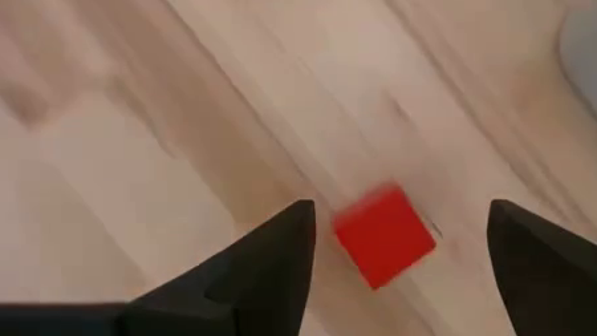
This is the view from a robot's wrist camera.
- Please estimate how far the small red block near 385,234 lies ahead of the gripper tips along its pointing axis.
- 2.1 in
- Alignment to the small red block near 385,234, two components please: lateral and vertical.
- left by 0.1 in, down by 1.5 in
